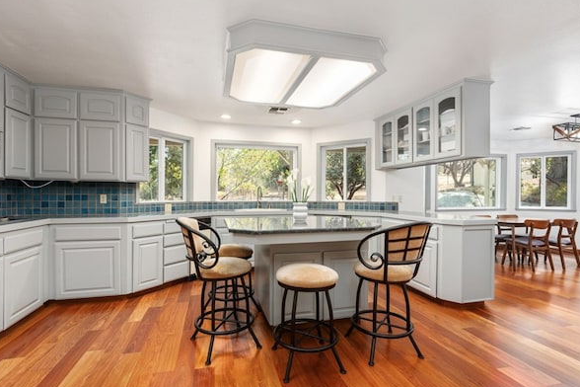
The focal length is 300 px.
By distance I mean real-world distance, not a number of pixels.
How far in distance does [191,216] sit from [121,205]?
0.84m

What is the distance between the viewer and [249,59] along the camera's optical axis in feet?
6.96

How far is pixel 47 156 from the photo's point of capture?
3.13 m

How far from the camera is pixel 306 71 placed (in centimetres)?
221

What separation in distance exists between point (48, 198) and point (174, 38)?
248cm

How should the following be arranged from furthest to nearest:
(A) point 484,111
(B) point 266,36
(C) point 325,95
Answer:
(A) point 484,111
(C) point 325,95
(B) point 266,36

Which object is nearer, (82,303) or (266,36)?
(266,36)

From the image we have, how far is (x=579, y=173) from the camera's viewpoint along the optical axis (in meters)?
5.95

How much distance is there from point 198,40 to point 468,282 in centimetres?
333

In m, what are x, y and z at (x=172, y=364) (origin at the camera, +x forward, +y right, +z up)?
(1.98, -0.79, -1.15)

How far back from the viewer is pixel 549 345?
2294 millimetres

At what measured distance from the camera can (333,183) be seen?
512 cm

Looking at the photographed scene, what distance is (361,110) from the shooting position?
4183 millimetres

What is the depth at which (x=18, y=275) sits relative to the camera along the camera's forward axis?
2.52m

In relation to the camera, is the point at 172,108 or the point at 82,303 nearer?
the point at 82,303

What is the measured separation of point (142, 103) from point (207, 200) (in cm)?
170

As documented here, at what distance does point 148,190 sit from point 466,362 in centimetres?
387

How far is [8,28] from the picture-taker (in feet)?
6.91

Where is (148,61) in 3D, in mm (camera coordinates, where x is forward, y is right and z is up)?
(2645, -1256, 1166)

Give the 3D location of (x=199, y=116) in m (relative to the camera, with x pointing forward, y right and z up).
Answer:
(4.47, -1.36, 1.14)

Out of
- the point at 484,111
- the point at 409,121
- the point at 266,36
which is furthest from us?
the point at 409,121

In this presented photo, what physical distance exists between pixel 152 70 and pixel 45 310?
2562 mm

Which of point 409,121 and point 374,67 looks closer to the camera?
point 374,67
